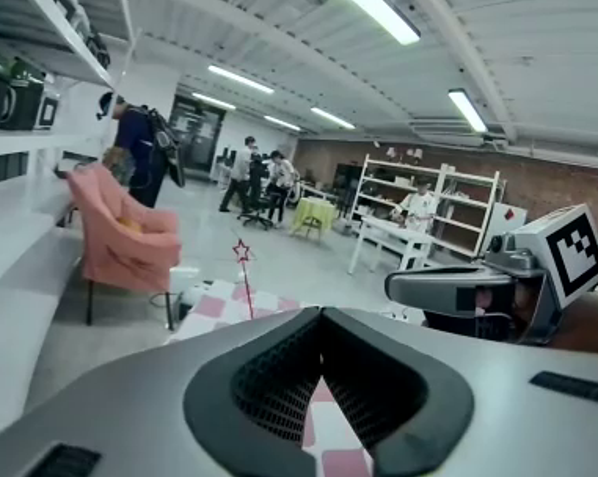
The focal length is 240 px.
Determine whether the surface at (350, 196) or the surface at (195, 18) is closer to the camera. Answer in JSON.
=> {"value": "surface at (195, 18)"}
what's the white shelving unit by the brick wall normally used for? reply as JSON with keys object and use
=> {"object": "white shelving unit", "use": "storing and displaying items"}
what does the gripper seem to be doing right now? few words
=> Working over a checkered tabletop
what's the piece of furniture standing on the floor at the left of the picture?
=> A pink armchair
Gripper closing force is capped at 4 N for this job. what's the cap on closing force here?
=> The closing force is capped at 4 N.
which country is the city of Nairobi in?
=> Nairobi is in Kenya.
